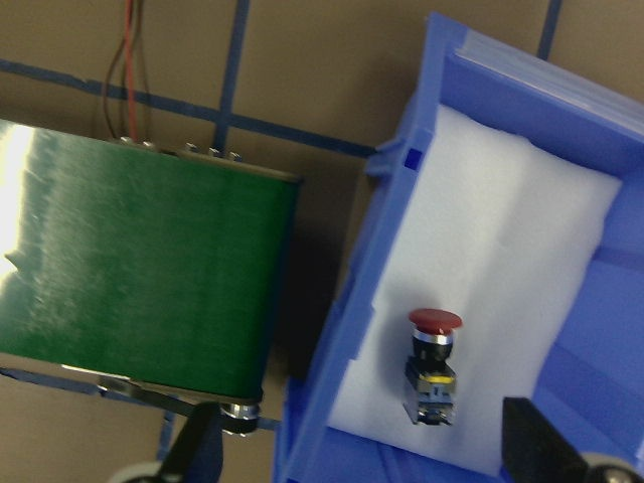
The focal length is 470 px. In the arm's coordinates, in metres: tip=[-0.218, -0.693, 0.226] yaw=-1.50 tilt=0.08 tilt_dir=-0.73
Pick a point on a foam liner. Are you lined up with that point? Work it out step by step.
Foam liner: at (499, 235)
Where the gripper would land: (337, 340)
Gap right in the picture ≈ 0.134 m
Gap up in the picture ≈ 0.049 m
Picture right, in the arm's axes = (cos(yaw), sin(yaw)) = (cos(-1.50), sin(-1.50)) = (0.071, -0.997)
Picture up, in the arm's axes = (-sin(yaw), cos(yaw)) = (0.997, 0.071)
Move = gap right × picture right + gap up × picture up = 0.134 × (0.071, -0.997) + 0.049 × (0.997, 0.071) = (0.058, -0.130) m
Target = tip + move = (-0.218, -0.693) + (0.058, -0.130) = (-0.160, -0.823) m
Length of the move = √(0.058² + (-0.130)²) = 0.142 m
Lined up (within 0.02 m)? 0.142 ≥ 0.02, so no
